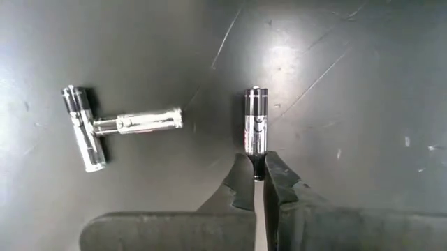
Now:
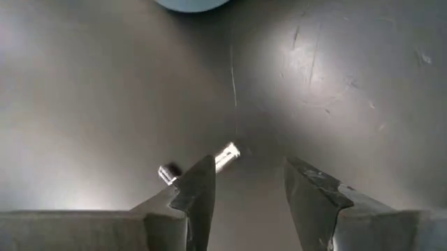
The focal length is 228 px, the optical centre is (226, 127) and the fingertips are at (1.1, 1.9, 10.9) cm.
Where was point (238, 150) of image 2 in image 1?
[182, 121]
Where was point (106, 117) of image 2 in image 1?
out of view
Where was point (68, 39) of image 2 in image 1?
out of view
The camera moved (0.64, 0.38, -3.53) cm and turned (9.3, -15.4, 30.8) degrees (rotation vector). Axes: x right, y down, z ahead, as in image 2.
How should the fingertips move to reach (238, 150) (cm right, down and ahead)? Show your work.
Same point in image 1: (182, 121)
Lens distortion: small
Without the rotation = (182, 121) rotated by (-9.3, 15.4, -30.8) degrees = (254, 164)
Parallax in x = 254 - 238 = 16 px
Pixels from centre = 254 - 226 = 28 px
Depth = (focal length × move right - pixels from centre × move ahead) / parallax = (228 × 0.64 - 28 × (-3.53)) / 16 = (145.92 - (-98.84)) / 16 = 244.76 / 16 = 15.3 cm
Right of the camera = (x - centre x) × depth / focal length = (238 - 226) × 15.3 / 228 = 0.8 cm
Down from the camera = (y - centre y) × depth / focal length = (150 - 127) × 15.3 / 228 = 1.5 cm
Offset = (right, down, depth) - fingertips = (0.8, 1.5, 15.3) - (1.1, 1.9, 10.9) = (-0.3, -0.4, 4.4) cm
Would the fingertips close on that exact spot? no
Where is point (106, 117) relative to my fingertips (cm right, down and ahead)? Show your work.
Same point in image 1: out of view, so can't triangulate
Depth ≈ 17.9 cm
Right of the camera = (x - centre x) × depth / focal length = (106 - 226) × 17.9 / 228 = -9.4 cm
Down from the camera = (y - centre y) × depth / focal length = (117 - 127) × 17.9 / 228 = -0.8 cm
Offset = (right, down, depth) - fingertips = (-9.4, -0.8, 17.9) - (1.1, 1.9, 10.9) = (-10.5, -2.7, 7.0) cm
Would the fingertips close on that exact spot? no
